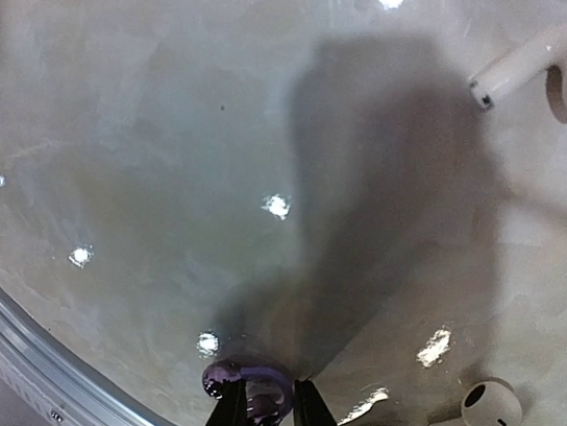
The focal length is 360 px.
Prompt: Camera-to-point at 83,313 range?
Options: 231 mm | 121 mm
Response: 121 mm

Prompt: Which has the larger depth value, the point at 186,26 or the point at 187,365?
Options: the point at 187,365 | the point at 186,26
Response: the point at 187,365

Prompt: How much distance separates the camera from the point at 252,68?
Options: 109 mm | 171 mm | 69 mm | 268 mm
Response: 69 mm

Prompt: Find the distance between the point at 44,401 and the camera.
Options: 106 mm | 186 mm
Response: 186 mm

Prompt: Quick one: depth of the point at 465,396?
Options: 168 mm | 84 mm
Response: 84 mm

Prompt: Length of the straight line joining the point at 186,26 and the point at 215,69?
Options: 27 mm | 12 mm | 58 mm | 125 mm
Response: 12 mm

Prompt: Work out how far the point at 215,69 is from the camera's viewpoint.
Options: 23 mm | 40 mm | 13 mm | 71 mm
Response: 71 mm

